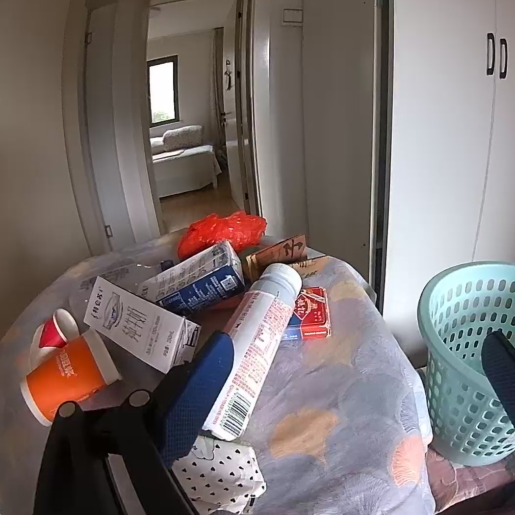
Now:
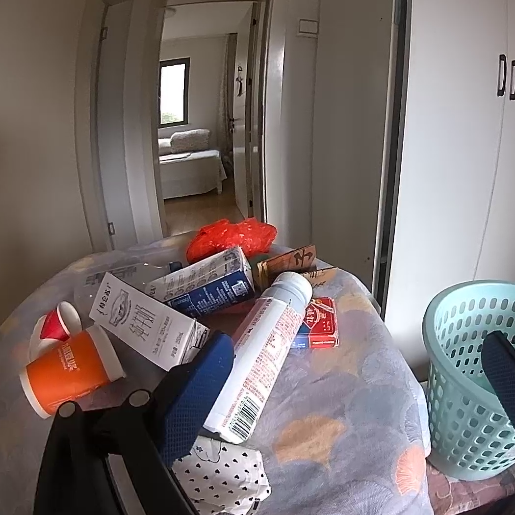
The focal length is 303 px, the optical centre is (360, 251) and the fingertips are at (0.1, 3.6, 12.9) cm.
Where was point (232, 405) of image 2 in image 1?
[223, 402]
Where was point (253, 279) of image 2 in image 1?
[243, 273]
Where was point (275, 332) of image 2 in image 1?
[263, 325]
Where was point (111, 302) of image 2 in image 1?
[104, 305]
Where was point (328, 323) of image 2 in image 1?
[320, 313]
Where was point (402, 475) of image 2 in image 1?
[399, 466]
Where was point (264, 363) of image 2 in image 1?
[253, 358]
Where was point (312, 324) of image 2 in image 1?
[303, 315]
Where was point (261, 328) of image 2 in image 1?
[249, 323]
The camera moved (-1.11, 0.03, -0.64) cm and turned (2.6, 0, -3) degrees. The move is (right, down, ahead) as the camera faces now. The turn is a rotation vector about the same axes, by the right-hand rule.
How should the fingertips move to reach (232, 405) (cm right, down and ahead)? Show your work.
In image 1: (223, 402)
Lens distortion: too large to triangulate
Depth ≈ 16.6 cm
Right of the camera ≈ -8.3 cm
Down from the camera ≈ 10.0 cm
From the fingertips = (right, down, depth) − fingertips = (-8.3, 10.0, 16.6) − (0.1, 3.6, 12.9) = (-8.4, 6.4, 3.7) cm
Would closing now pinch that exact spot? no
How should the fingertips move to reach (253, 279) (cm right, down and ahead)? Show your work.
In image 1: (243, 273)
Lens distortion: too large to triangulate
Depth ≈ 32.7 cm
Right of the camera ≈ -12.0 cm
Down from the camera ≈ 3.2 cm
From the fingertips = (right, down, depth) − fingertips = (-12.0, 3.2, 32.7) − (0.1, 3.6, 12.9) = (-12.1, -0.4, 19.8) cm
Would closing now pinch that exact spot? no
